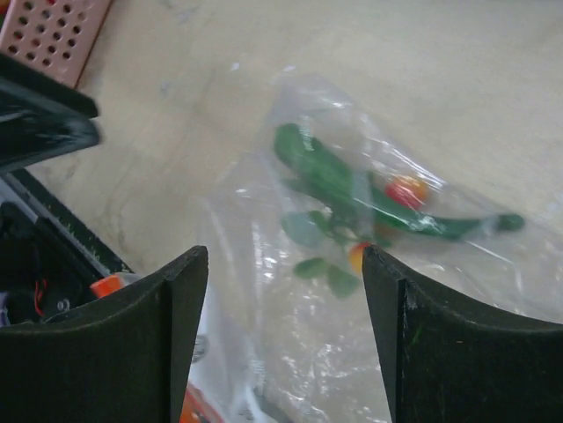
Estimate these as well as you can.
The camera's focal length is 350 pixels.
1. How much do the fingers need to go left or right to get in line with the green leaf near (311, 268) in cm?
Right by 2.0 cm
2. What distance along the pointing axis separates the jaws from the green leaf near (311, 268) in cm?
5.4 cm
3. Would the gripper have to move left or right to meet the pink perforated basket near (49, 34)?
Left
4. If the gripper moves 57 cm in the direction it points, is it still short of the pink perforated basket, or not? Return a boolean.
False
